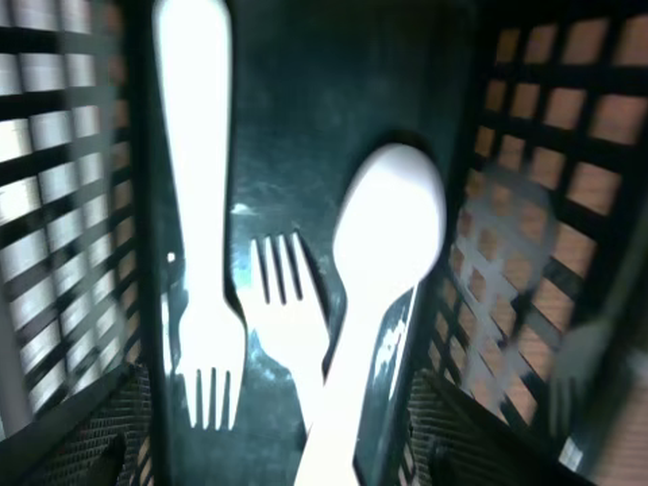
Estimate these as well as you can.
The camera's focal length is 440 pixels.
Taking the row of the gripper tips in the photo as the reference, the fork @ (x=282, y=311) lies above it.
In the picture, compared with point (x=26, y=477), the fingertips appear higher.
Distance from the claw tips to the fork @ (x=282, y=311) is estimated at 0.08 m.
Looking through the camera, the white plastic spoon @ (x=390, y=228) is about 0.14 m away.
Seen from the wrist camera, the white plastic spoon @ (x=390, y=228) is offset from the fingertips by 0.04 m right.
